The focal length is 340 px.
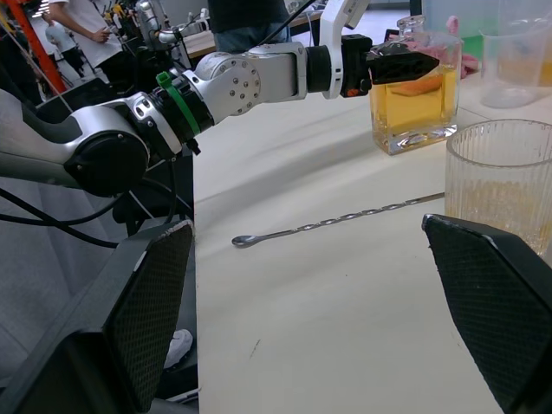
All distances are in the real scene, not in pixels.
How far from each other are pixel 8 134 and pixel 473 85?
0.596 metres

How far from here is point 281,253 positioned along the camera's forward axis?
0.318m

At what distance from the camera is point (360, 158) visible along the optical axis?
42.7cm

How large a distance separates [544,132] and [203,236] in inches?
12.14

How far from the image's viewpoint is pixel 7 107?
10.19 inches

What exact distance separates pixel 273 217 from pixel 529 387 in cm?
30.8

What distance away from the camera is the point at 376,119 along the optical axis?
40.5 centimetres

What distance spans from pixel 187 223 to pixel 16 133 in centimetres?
24.3

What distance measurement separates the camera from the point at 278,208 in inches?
14.93

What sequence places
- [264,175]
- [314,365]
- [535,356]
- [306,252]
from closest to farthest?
[535,356], [314,365], [306,252], [264,175]

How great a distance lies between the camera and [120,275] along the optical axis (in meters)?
0.066

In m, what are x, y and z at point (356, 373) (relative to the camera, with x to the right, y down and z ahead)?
(0.050, 0.104, 0.210)

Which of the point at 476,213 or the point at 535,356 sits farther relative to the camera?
the point at 476,213

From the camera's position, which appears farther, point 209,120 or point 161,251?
point 209,120

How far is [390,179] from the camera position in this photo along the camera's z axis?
1.219 feet

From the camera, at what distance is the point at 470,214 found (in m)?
0.228

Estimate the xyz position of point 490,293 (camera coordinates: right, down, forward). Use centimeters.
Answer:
(4.6, 1.9, 7.2)

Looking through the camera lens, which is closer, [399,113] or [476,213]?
[476,213]

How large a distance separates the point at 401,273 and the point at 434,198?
102mm

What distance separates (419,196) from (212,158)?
1.056ft

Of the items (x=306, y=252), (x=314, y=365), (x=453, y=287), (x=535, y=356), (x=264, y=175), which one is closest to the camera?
(x=535, y=356)

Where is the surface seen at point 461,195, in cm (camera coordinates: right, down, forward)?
(12.7, -0.8, 23.0)

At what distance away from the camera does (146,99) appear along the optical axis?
33.0cm
